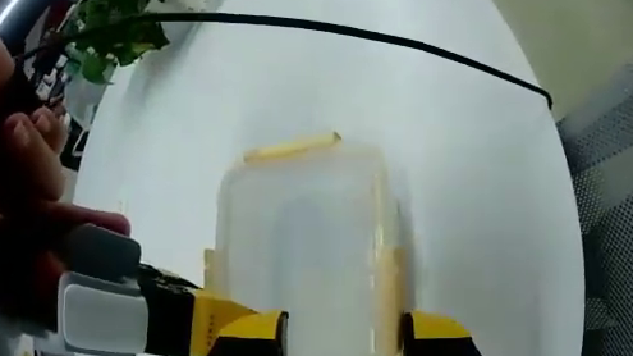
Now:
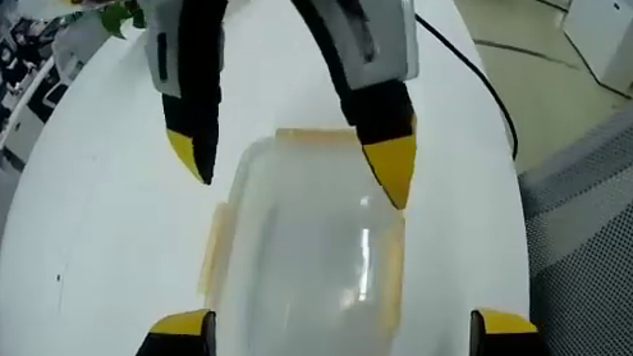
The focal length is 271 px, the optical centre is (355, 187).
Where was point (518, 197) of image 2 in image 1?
[558, 152]
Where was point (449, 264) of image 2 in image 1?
[483, 254]
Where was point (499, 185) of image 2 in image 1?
[533, 140]
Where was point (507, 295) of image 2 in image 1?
[555, 280]
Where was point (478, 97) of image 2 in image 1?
[488, 32]
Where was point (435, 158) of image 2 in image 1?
[449, 122]
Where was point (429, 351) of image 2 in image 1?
out of view
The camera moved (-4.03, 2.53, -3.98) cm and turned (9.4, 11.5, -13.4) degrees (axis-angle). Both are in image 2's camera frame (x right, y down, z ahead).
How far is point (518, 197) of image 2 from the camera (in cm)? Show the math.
Same point in image 1: (558, 152)
Lens distortion: too large to triangulate
Depth by eye ≈ 23.4 cm
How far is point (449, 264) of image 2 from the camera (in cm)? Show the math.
Same point in image 1: (483, 254)
Lens distortion: too large to triangulate
Depth by eye ≈ 21.0 cm
